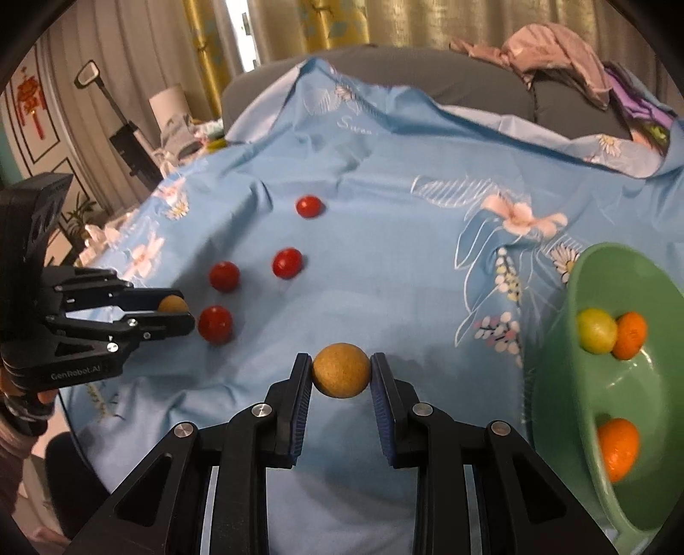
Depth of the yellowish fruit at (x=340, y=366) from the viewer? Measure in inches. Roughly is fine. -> 4
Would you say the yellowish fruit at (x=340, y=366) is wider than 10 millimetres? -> Yes
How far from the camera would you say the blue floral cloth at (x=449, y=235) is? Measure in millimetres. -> 238
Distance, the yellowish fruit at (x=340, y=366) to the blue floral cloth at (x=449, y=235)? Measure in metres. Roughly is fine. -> 0.19
